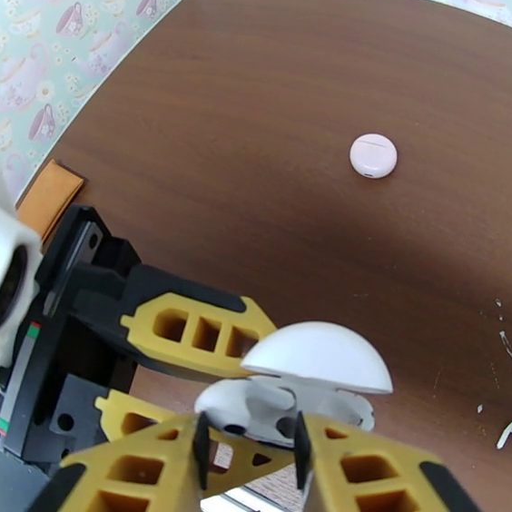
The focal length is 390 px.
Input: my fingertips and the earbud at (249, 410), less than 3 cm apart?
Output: Yes.
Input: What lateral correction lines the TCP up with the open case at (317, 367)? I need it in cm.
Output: 1.4 cm to the right, approximately.
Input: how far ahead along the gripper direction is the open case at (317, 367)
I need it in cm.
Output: That'd be 1.7 cm.
